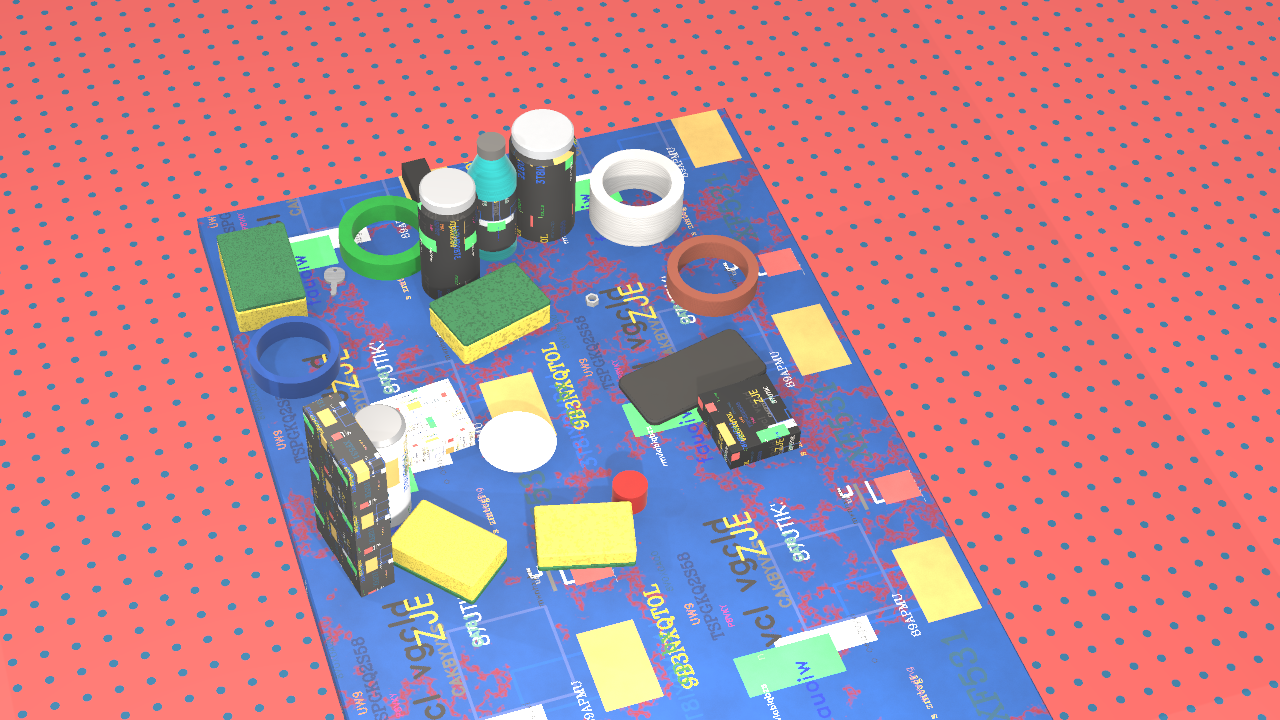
> Determine whether the sponge seen at column 489, row 312 is positioned farther from the camera than the surface at column 829, row 273.
No.
> The bottle seen at column 495, row 197 is how far from the camera? [cm] No need to be exact. Leave out the unit.
232
> Of the two, the bowl seen at column 517, row 441 and the surface at column 175, row 452, which is closest to the camera?
bowl seen at column 517, row 441
